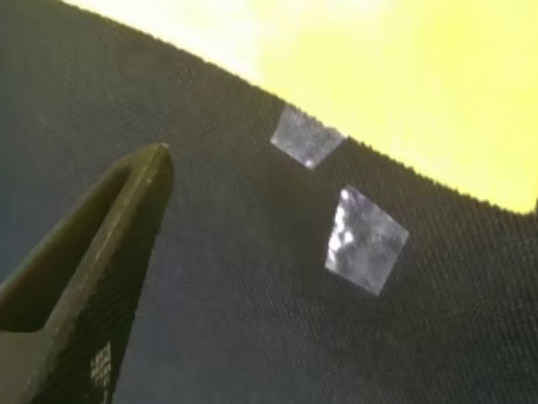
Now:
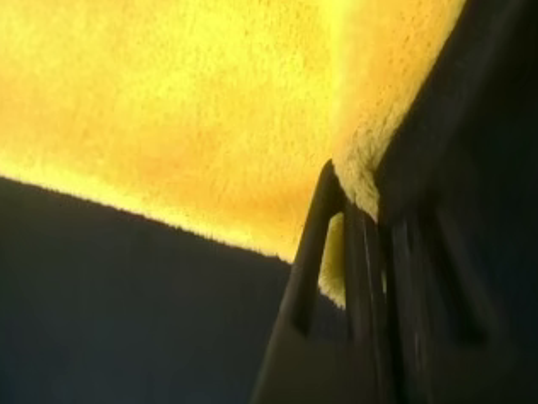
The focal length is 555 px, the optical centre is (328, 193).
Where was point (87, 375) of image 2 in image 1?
hidden
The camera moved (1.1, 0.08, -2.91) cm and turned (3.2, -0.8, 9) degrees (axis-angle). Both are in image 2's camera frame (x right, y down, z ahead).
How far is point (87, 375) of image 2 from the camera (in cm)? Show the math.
Match in image 1: hidden, so can't triangulate
Depth ≈ 24.2 cm
